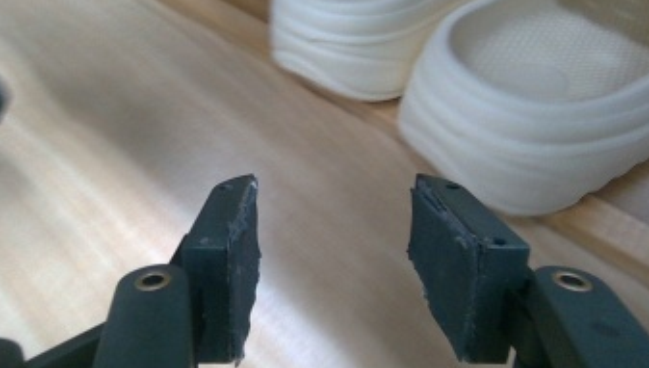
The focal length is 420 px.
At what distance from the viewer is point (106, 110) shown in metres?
0.227

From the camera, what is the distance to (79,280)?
6.54 inches

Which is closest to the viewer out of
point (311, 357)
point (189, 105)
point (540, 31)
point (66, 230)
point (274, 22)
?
point (311, 357)

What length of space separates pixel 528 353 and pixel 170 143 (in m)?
0.188

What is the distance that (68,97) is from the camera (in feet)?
0.767

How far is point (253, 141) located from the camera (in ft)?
0.699

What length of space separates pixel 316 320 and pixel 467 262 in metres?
0.094

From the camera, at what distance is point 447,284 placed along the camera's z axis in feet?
0.278

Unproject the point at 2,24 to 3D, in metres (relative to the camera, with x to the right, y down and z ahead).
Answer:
(-0.228, -0.113, 0.281)

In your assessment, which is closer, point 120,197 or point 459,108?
point 459,108

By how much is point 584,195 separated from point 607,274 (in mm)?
33

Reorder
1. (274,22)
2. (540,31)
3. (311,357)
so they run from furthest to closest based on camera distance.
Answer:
(540,31)
(274,22)
(311,357)

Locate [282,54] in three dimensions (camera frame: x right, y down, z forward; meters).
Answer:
(-0.021, -0.065, 0.208)

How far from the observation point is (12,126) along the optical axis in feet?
0.722

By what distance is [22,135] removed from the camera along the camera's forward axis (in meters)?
0.215

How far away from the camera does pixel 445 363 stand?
0.150 meters

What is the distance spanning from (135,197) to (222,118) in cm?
6.2

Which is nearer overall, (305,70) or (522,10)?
(305,70)

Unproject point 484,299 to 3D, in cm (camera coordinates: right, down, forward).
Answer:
(2.8, 2.0, 7.5)

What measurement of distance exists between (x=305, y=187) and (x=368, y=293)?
0.058 metres

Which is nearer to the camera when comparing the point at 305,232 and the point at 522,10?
the point at 305,232

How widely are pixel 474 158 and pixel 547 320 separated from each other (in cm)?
11.4

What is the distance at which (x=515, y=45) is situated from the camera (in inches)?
9.80
